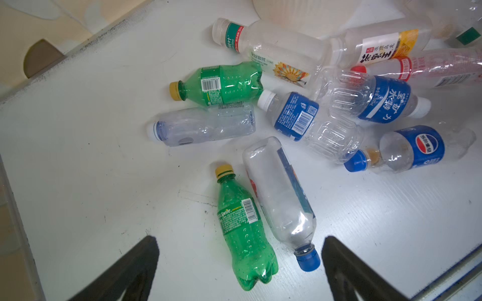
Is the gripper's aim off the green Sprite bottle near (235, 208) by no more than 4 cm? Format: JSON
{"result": false}
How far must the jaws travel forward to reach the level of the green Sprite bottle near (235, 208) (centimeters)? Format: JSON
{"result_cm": 11.5}
